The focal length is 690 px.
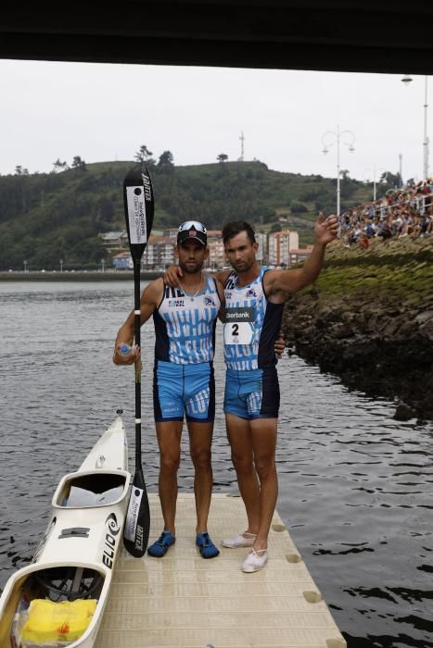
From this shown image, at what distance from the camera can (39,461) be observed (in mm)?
12305

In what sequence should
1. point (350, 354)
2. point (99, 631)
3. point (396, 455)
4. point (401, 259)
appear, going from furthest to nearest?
point (401, 259), point (350, 354), point (396, 455), point (99, 631)

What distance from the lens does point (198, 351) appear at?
5.87 m

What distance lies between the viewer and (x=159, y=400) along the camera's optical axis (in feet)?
19.2

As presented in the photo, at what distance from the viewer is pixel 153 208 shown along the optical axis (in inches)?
270

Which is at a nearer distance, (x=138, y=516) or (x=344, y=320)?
(x=138, y=516)

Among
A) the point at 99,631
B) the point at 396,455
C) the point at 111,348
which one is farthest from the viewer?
the point at 111,348

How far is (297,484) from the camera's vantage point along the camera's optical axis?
10555 millimetres

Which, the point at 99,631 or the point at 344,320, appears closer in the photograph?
the point at 99,631

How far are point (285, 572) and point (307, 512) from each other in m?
3.81

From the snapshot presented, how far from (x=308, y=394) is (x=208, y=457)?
12158 mm

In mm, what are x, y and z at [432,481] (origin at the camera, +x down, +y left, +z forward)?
(2394, -3271, 10453)

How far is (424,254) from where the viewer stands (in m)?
24.0

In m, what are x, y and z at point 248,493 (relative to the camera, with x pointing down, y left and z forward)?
(1.50, -0.29, 6.09)

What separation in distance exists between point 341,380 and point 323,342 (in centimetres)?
521

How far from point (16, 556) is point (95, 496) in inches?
87.9

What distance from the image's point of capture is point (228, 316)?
5867 mm

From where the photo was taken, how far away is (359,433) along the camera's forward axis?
533 inches

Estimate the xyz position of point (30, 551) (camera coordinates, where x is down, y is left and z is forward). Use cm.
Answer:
(273, 224, 829)

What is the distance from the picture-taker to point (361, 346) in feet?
69.8

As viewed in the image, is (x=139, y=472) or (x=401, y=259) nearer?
(x=139, y=472)

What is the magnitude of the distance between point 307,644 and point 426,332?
1498 cm

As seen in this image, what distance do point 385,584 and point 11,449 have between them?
829 centimetres
